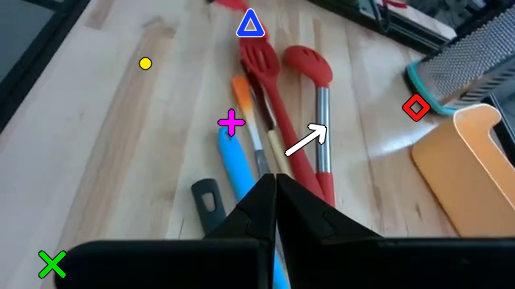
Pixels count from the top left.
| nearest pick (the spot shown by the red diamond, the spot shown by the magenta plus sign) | spot shown by the magenta plus sign |
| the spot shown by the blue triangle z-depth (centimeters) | 38.9 |
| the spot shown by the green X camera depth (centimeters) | 17.9 |
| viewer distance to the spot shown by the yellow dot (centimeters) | 28.6 |
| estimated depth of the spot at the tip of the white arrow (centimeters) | 29.8 |
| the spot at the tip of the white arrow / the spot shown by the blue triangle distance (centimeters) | 20.5 |
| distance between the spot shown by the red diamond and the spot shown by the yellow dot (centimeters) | 43.1 |
